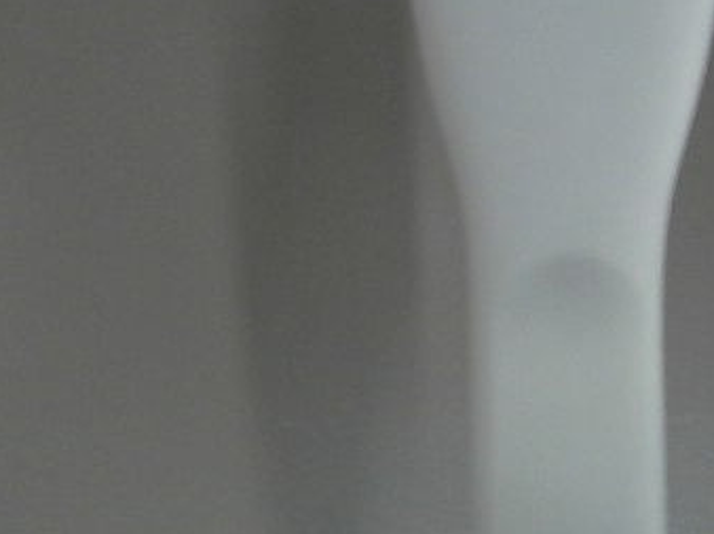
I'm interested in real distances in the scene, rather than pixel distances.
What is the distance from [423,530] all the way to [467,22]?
0.22 meters

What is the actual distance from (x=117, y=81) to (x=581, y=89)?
0.19 m

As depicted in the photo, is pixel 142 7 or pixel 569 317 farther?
pixel 142 7

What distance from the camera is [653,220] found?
0.433 feet

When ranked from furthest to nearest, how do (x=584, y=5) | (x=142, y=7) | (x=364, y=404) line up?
(x=364, y=404) > (x=142, y=7) > (x=584, y=5)

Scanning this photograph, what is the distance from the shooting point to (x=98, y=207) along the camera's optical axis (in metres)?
0.30

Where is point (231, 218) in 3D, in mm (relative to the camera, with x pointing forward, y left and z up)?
(295, 37, 15)

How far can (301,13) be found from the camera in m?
0.28

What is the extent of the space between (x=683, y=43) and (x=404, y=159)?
0.532ft

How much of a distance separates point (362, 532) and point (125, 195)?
0.13m

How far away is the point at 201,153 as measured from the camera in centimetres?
29.1

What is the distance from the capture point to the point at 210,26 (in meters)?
0.28

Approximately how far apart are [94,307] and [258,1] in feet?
0.34

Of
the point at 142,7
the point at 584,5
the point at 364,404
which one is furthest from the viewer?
the point at 364,404

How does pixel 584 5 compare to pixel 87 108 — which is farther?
pixel 87 108

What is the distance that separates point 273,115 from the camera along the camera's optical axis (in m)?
0.29

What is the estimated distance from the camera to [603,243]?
5.11 inches

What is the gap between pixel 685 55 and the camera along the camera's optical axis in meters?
0.13

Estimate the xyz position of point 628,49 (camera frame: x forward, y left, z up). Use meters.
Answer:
(0.125, -0.036, 0.029)

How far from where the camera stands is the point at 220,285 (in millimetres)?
301

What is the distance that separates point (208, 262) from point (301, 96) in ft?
0.19

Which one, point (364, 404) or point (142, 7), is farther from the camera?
point (364, 404)

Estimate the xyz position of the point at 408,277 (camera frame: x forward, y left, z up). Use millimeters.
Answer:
(295, -16, -3)
